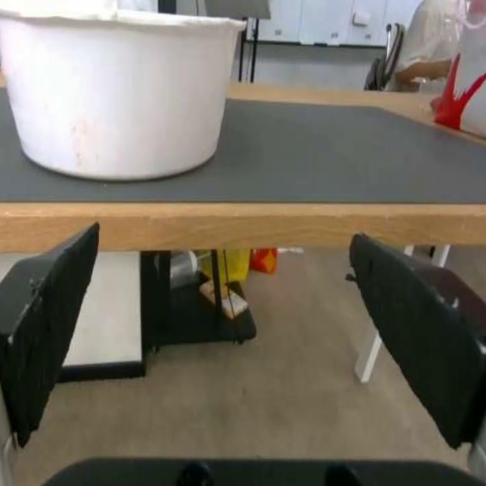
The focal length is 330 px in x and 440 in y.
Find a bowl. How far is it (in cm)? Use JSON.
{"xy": [114, 85], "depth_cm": 23.7}
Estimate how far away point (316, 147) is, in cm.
40.7
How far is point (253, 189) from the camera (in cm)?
29.5
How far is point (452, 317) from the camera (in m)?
0.08
